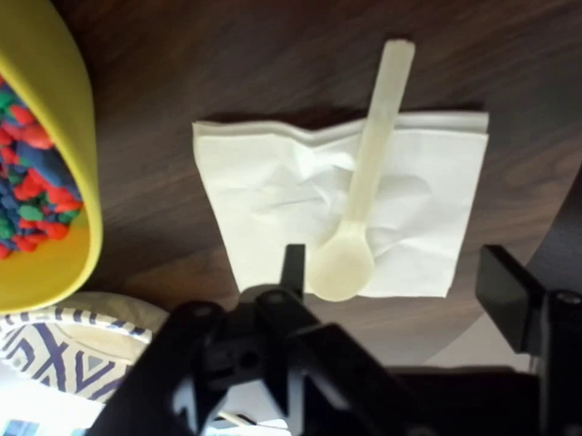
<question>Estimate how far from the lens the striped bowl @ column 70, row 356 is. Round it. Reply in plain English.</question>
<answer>In this image, the depth of the striped bowl @ column 70, row 356 is roughly 0.35 metres.</answer>
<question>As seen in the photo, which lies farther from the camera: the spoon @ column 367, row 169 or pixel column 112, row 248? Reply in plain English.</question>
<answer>Out of the spoon @ column 367, row 169 and pixel column 112, row 248, the one further from the camera is pixel column 112, row 248.</answer>
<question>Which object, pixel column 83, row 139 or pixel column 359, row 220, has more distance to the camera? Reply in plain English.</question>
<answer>From the camera's viewpoint, the farther of pixel column 83, row 139 and pixel column 359, row 220 is pixel column 359, row 220.</answer>
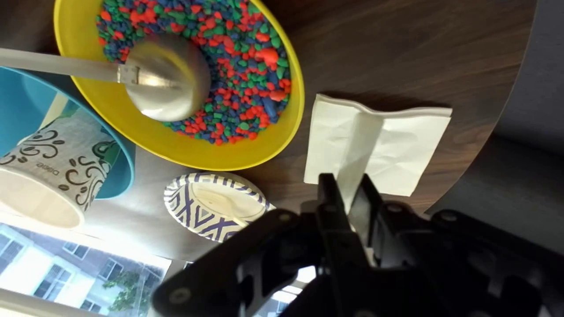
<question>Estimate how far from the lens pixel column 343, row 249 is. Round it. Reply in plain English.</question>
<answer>In this image, the depth of pixel column 343, row 249 is roughly 0.09 metres.</answer>
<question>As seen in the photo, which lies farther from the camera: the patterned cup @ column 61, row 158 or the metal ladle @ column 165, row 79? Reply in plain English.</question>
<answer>Out of the patterned cup @ column 61, row 158 and the metal ladle @ column 165, row 79, the one further from the camera is the patterned cup.</answer>
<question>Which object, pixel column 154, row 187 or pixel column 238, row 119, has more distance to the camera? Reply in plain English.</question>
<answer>From the camera's viewpoint, the farther of pixel column 154, row 187 and pixel column 238, row 119 is pixel column 154, row 187.</answer>
